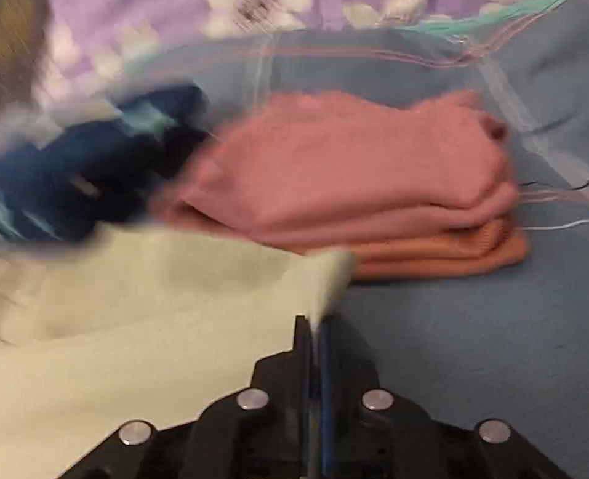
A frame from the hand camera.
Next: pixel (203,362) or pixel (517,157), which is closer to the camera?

Pixel (203,362)

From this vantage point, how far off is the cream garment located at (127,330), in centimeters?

17.3 centimeters

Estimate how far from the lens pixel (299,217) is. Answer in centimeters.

18.9 centimeters

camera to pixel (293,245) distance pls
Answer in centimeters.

18.8 centimeters

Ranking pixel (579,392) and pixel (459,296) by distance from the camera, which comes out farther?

Pixel (459,296)

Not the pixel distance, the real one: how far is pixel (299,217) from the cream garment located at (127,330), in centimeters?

10.4 centimeters

